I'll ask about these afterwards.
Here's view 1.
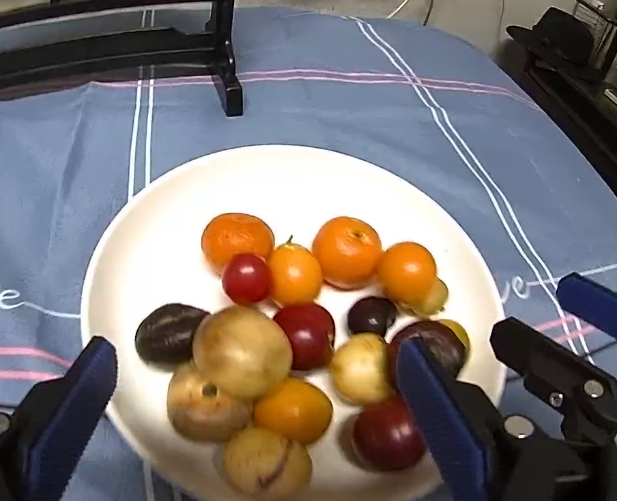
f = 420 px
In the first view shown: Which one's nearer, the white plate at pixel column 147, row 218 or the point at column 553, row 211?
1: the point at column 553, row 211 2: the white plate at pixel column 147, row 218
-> 2
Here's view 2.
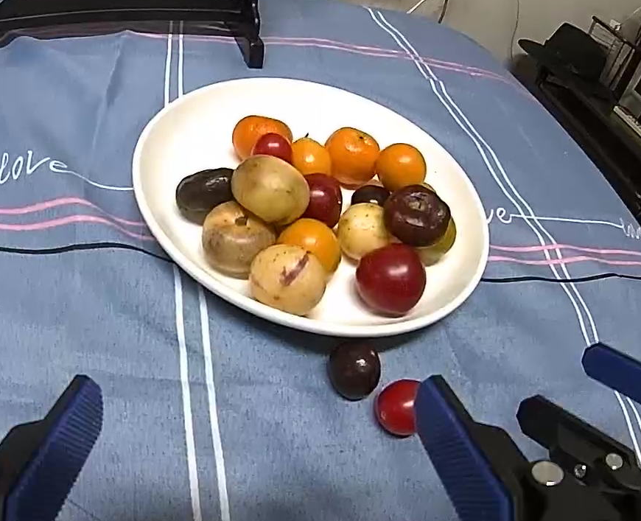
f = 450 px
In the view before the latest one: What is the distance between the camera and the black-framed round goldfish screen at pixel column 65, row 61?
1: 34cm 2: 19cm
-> 1
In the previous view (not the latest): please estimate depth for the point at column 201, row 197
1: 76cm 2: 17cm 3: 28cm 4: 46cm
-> 3
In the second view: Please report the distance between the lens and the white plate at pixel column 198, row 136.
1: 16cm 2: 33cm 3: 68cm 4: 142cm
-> 2
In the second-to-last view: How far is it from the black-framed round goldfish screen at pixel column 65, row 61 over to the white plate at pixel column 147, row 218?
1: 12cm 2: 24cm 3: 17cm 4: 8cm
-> 2
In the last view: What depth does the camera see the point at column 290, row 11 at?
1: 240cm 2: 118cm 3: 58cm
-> 3
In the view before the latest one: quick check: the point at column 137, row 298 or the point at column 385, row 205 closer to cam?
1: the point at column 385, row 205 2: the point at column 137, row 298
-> 2
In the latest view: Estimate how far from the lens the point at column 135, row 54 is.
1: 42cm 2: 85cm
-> 1
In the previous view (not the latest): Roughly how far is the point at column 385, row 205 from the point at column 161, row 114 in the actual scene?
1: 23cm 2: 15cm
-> 1
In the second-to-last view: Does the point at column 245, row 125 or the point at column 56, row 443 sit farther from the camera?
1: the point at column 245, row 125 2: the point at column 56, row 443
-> 1
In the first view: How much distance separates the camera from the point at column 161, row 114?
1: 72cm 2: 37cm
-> 2
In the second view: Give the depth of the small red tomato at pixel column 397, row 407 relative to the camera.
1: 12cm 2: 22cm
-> 2
